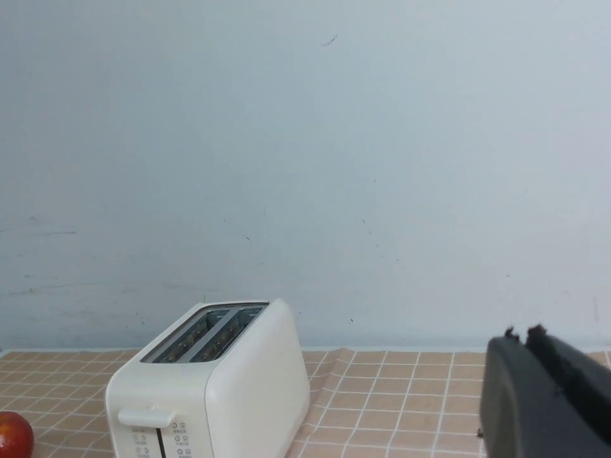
Give me the range from the camera to the surface at [303, 166]. Roughly is fine. Tell me briefly.
About 84 cm.

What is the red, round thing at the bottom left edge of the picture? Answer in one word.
Apple

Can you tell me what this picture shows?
A white toaster stands on a brown tiled surface in front of a pale blue-grey wall, with a round red object at the left edge and a dark gripper part at the right.

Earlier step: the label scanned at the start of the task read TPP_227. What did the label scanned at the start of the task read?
The label read TPP_227.

